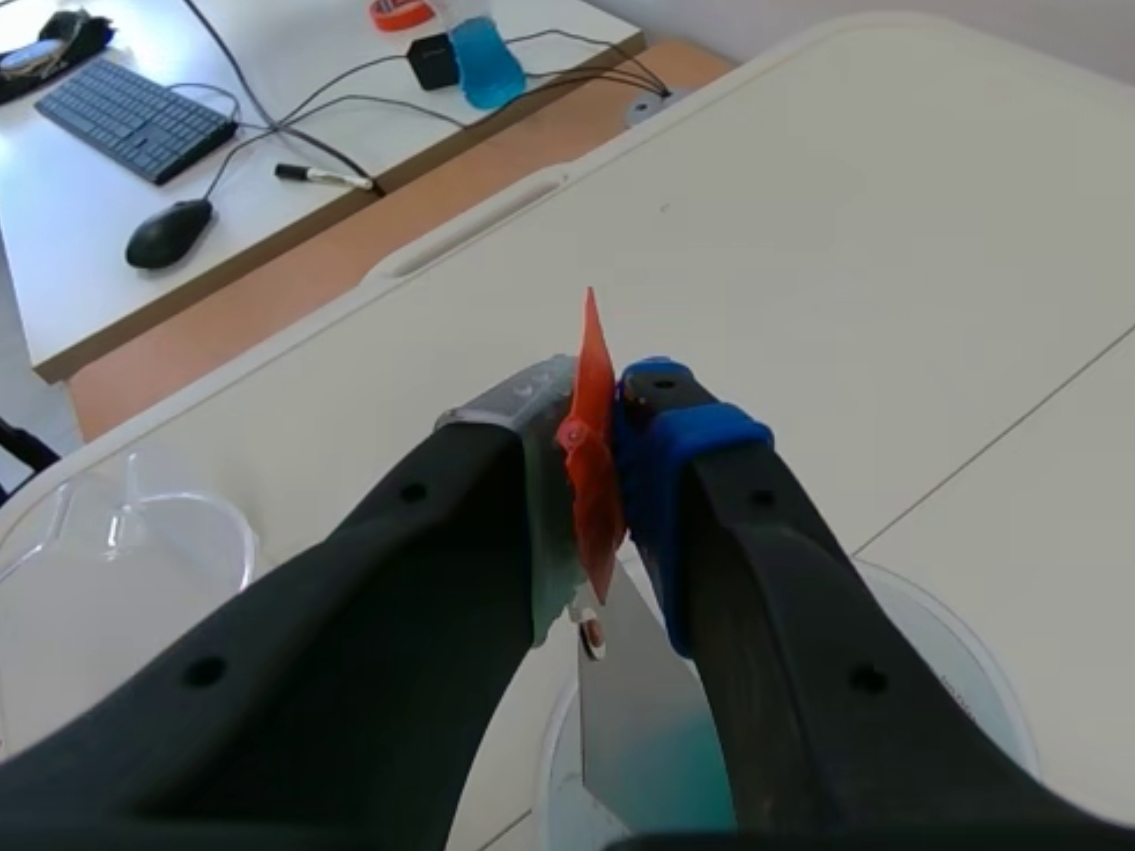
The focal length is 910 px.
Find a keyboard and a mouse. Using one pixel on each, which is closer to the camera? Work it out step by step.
Keyboard: pixel (151, 130), depth: about 106.9 cm
Mouse: pixel (167, 234), depth: about 88.4 cm
Comparison: 88.4 < 106.9
Closer: mouse
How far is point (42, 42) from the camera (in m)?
1.318
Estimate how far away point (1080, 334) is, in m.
0.341
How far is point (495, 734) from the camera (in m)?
0.281
